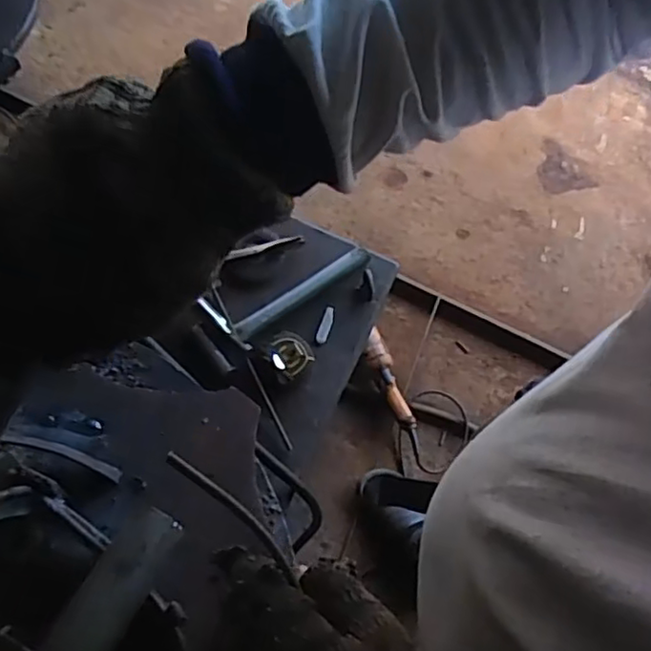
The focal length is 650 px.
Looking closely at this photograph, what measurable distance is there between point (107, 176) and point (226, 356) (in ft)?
1.722

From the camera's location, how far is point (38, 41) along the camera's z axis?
66.89 inches

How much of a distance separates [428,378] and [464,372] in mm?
79

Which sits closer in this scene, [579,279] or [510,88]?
[510,88]

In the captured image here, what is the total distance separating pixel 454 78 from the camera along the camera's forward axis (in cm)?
26.9

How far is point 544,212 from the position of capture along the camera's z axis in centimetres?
165.6

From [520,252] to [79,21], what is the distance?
1334 mm

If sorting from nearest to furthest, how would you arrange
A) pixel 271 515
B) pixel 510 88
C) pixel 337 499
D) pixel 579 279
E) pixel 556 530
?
pixel 556 530
pixel 510 88
pixel 271 515
pixel 337 499
pixel 579 279

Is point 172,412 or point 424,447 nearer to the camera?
point 172,412

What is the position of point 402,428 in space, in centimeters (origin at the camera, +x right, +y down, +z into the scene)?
(15.2, 20.3, 127.9)

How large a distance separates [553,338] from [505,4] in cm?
124.0

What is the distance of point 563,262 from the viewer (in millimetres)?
1538

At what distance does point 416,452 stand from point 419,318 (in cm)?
29.7

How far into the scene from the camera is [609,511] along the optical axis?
0.234 meters

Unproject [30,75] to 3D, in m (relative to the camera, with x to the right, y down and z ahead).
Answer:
(-0.743, -0.628, 1.624)

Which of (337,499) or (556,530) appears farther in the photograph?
(337,499)

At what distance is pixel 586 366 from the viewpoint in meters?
0.289

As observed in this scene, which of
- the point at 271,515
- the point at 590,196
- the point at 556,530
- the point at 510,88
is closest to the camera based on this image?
the point at 556,530

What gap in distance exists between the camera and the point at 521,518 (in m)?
0.263

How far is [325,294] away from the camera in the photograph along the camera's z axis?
2.655 feet

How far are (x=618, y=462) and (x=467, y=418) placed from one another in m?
1.092

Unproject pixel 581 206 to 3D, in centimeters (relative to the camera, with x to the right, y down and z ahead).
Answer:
(66.5, -30.8, 167.7)

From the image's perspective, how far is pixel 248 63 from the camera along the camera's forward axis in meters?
0.266
